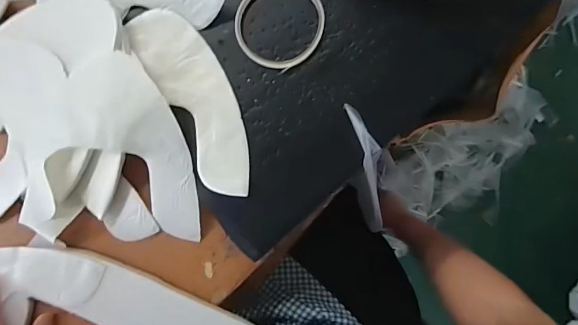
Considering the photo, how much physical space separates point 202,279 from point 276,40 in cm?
24.4

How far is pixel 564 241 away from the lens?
104.6 centimetres

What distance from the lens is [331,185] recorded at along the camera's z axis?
14.25 inches

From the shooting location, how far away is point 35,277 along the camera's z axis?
0.384 metres

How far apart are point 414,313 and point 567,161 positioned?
2.586 ft

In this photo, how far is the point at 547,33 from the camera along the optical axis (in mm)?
1017

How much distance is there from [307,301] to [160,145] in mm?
229

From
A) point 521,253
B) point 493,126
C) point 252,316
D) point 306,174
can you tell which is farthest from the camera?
point 521,253

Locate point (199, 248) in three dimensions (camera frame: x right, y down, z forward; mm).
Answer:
(-88, 84, 380)

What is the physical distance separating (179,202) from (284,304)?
0.161 m

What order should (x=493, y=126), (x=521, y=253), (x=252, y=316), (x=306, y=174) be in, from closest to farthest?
(x=306, y=174) < (x=252, y=316) < (x=493, y=126) < (x=521, y=253)

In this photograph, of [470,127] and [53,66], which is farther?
[470,127]

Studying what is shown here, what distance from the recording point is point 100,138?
35.5 cm

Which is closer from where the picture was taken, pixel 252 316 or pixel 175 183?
pixel 175 183

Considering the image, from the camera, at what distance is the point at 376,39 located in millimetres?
354

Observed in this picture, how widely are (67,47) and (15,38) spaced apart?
0.231 ft

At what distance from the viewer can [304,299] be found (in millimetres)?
424

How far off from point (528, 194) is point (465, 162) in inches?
13.00

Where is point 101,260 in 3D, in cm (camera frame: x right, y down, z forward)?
(-18.3, 9.5, 38.0)

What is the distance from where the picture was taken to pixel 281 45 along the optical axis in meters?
0.364

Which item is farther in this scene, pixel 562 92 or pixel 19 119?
pixel 562 92

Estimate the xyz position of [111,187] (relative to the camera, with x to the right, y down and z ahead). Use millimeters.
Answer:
(-172, 24, 377)

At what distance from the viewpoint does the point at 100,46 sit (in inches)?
13.94
